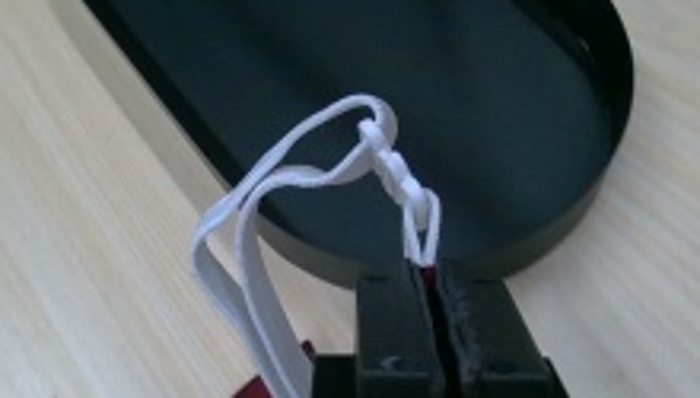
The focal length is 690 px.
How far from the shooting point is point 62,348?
244 mm

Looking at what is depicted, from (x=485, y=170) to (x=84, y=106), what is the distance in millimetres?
169

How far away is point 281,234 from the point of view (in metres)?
0.24

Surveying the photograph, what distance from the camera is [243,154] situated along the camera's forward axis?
0.904 ft

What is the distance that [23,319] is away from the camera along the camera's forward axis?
0.822 ft

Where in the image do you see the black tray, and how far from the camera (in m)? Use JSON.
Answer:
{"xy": [319, 23], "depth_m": 0.304}

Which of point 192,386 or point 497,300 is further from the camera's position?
point 192,386

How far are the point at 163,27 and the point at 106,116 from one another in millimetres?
49

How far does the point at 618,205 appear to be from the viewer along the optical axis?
0.25 m

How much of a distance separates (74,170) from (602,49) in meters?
0.21

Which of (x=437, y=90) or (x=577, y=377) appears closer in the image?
(x=577, y=377)

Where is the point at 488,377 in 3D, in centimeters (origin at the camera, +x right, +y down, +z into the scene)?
(1.5, 1.9, 7.3)

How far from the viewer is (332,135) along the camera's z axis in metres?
0.28

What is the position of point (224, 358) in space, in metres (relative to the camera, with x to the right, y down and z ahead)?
(-0.044, 0.055, 0.237)

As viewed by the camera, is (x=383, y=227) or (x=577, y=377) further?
(x=383, y=227)

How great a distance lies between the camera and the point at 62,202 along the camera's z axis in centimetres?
27.4

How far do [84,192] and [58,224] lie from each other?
0.02 metres

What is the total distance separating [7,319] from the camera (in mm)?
251
